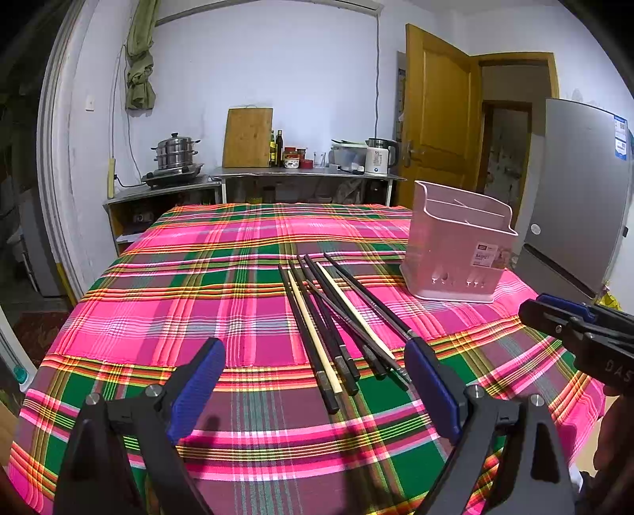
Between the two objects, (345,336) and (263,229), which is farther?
(263,229)

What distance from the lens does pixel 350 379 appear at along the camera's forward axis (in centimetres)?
18.6

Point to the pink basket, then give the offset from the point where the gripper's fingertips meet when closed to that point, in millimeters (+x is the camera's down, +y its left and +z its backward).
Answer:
[455,253], offset (-58, -177, -135)

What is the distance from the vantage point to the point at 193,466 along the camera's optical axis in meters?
0.110

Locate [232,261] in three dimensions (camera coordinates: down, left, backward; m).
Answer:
(-0.017, 0.122, -0.358)

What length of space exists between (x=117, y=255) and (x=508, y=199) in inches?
192.90

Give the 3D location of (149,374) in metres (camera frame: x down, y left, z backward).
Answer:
(0.091, 0.147, -0.170)

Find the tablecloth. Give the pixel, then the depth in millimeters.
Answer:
(178, 285), 294 millimeters

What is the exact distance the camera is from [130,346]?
19.0 cm

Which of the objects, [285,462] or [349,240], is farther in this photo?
[349,240]

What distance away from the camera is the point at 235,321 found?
246mm

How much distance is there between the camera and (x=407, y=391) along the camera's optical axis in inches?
6.95

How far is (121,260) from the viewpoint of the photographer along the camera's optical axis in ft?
1.107

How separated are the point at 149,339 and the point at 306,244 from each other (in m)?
0.284

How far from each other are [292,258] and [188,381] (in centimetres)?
31.0

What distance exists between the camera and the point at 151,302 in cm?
25.7

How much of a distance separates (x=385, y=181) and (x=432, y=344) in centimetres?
146.9

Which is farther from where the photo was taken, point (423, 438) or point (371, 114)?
point (371, 114)

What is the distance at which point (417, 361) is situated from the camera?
9.3 centimetres
